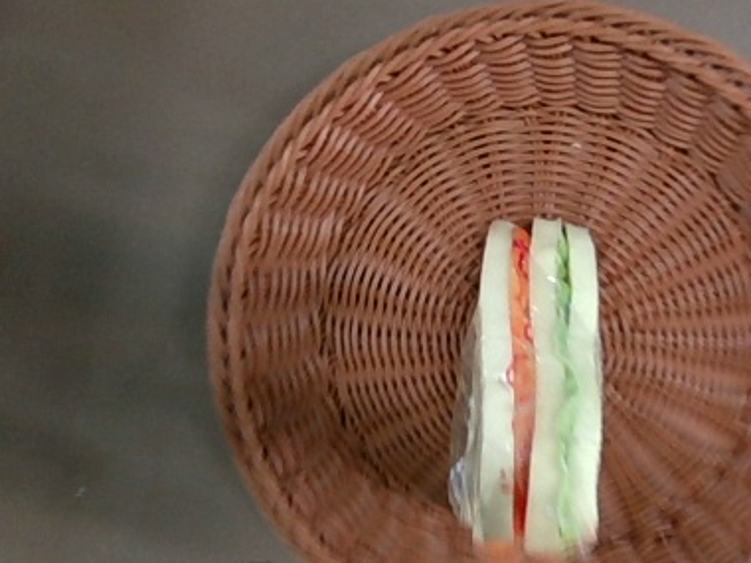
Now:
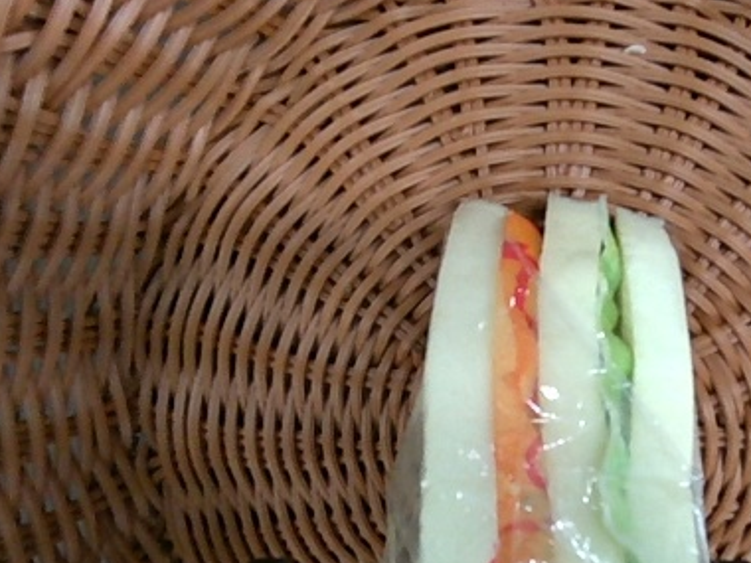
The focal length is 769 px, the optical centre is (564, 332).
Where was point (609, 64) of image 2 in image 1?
[563, 153]
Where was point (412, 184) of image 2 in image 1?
[467, 212]
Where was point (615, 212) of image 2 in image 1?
[565, 225]
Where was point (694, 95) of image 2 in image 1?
[605, 168]
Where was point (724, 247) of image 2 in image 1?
[620, 242]
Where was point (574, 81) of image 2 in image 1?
[546, 162]
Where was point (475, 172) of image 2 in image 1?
[498, 206]
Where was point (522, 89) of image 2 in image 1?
[521, 166]
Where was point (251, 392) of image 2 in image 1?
[385, 318]
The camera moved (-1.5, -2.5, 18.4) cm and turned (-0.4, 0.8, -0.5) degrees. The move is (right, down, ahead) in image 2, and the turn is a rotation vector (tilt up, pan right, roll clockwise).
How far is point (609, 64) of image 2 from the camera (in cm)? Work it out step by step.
Match in image 1: (563, 153)
Lens distortion: small
Corrected for the turn = (563, 153) rotated by (0.4, -0.8, 0.5) degrees = (554, 147)
Shift in y = 147 - 64 = 83 px
Pixels from centre = 147 - 332 = -185 px
Depth = (focal length * move down - pixels from centre * move ahead) / shift = (769 * (-2.5) - (-185) * 18.4) / 83 = (-1922.5 - (-3404)) / 83 = 1481.5 / 83 = 17.8 cm
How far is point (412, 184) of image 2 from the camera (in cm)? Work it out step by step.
Match in image 1: (467, 212)
Lens distortion: small
Corrected for the turn = (467, 212) rotated by (0.4, -0.8, 0.5) degrees = (457, 205)
Shift in x = 457 - 412 = 45 px
Pixels from centre = 457 - 564 = -107 px
Depth = (focal length * move right - pixels from centre * move ahead) / shift = (769 * (-1.5) - (-107) * 18.4) / 45 = (-1153.5 - (-1968.8)) / 45 = 815.3 / 45 = 18.1 cm
